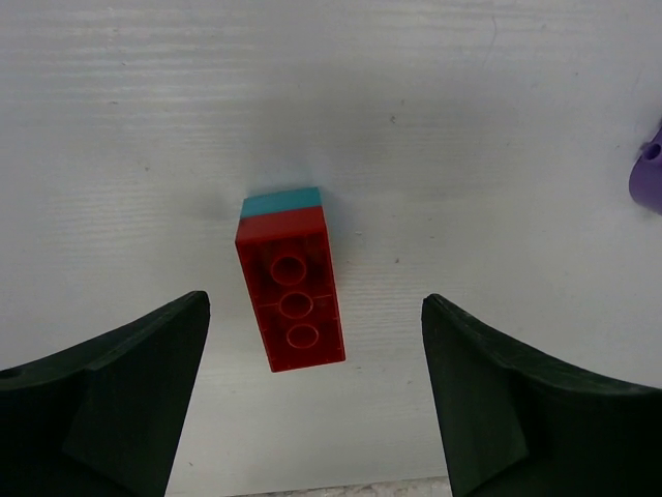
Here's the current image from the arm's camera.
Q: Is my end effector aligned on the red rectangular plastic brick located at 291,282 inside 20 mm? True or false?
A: True
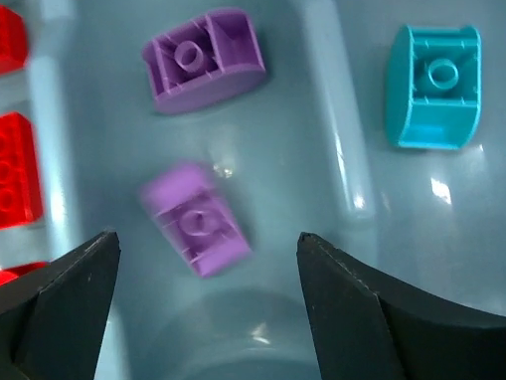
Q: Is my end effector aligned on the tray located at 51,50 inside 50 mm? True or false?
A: False
